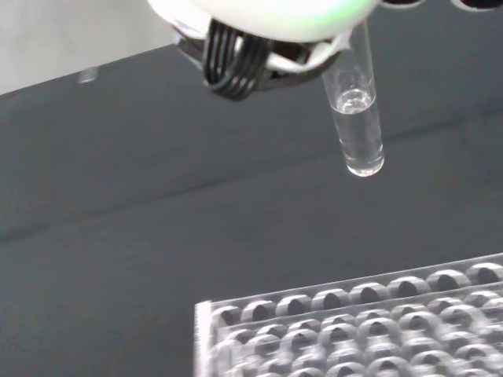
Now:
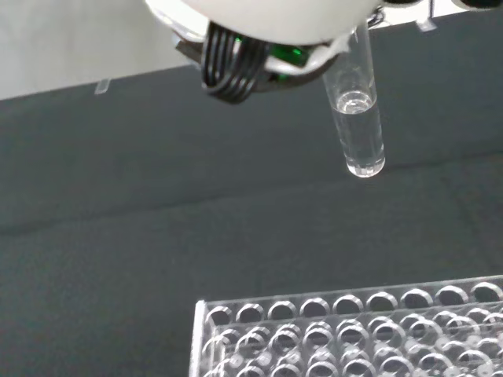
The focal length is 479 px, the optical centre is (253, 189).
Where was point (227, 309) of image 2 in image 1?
[236, 307]
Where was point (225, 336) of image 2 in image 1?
[234, 338]
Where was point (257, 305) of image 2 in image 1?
[269, 302]
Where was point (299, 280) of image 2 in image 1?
[314, 268]
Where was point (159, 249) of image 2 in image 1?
[159, 245]
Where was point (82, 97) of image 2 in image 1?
[72, 88]
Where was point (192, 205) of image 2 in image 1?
[193, 194]
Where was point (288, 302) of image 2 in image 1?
[304, 296]
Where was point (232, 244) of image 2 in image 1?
[238, 234]
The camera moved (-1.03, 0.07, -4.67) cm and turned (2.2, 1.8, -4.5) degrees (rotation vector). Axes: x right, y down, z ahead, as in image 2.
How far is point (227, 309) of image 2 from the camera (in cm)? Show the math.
Same point in image 1: (236, 307)
Lens distortion: small
Without the rotation = (236, 307) rotated by (-2.2, -1.8, 4.5) degrees = (211, 325)
Disparity in x = 211 - 227 = -16 px
Pixels from centre = 211 - 253 = -42 px
Depth = (focal length * move right - pixels from centre * move ahead) / disparity = (479 * (-1.03) - (-42) * (-4.67)) / (-16) = (-493.37 - 196.14) / (-16) = -689.51 / (-16) = 43.1 cm
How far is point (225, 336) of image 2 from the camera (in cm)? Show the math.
Same point in image 1: (234, 338)
Lens distortion: small
Without the rotation = (234, 338) rotated by (-2.2, -1.8, 4.5) degrees = (206, 356)
Disparity in y = 356 - 336 = 20 px
Pixels from centre = 356 - 189 = 167 px
Depth = (focal length * move down - pixels from centre * move ahead) / disparity = (479 * 0.07 - 167 * (-4.67)) / 20 = (33.53 - (-779.89)) / 20 = 813.42 / 20 = 40.7 cm
